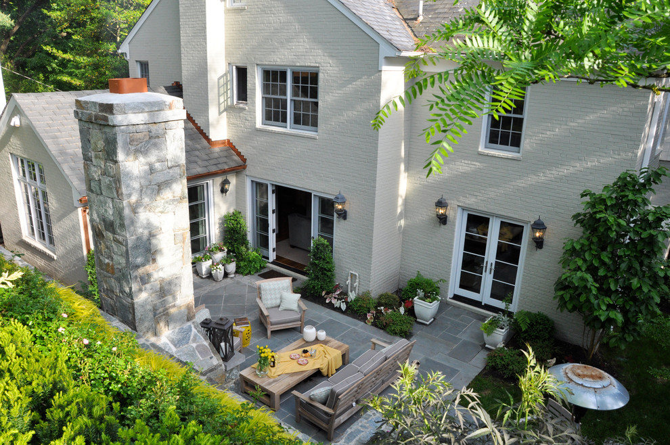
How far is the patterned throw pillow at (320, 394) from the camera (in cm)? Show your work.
Endpoints: (329, 386), (322, 404)
Physical span ≈ 29.8 cm
Apparent span = √((329 − 322)² + (404 − 386)²) = 19 px
Focal length ≈ 520 px
Depth = focal length × physical span ÷ apparent span = 520 × 29.8 ÷ 19 = 815.6 cm
